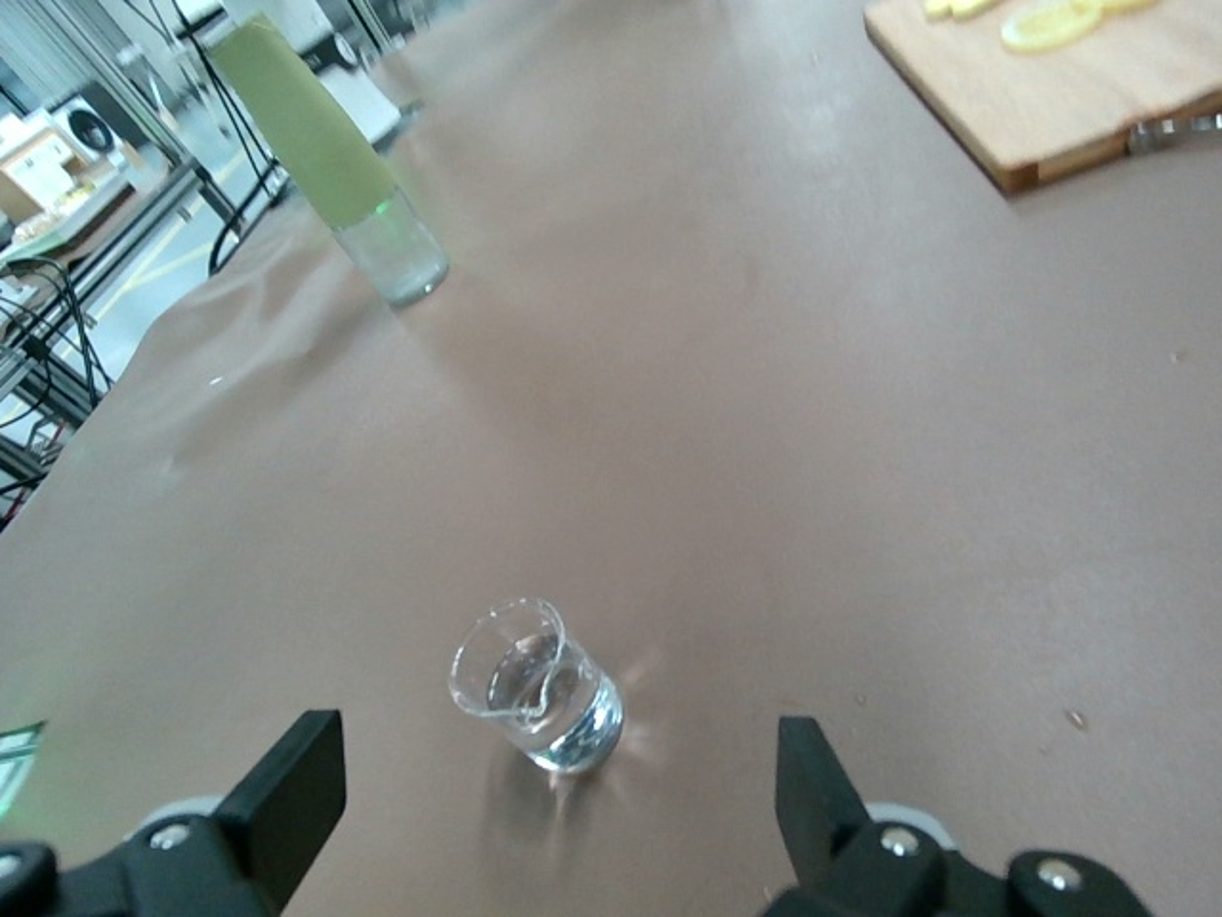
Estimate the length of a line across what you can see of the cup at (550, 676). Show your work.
Physical span ≈ 4.2 cm
Edges: (506, 737), (575, 643)
Apparent span = √((575 - 506)² + (737 - 643)²) = 117 px
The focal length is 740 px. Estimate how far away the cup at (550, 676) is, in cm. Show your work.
Depth = focal length × physical span / apparent span = 740 × 4.2 / 117 = 26.6 cm
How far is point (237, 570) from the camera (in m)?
0.491
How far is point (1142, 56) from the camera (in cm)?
42.4
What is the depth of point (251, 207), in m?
1.079
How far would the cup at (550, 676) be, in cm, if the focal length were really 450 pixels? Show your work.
Depth = focal length × physical span / apparent span = 450 × 4.2 / 117 = 16.2 cm
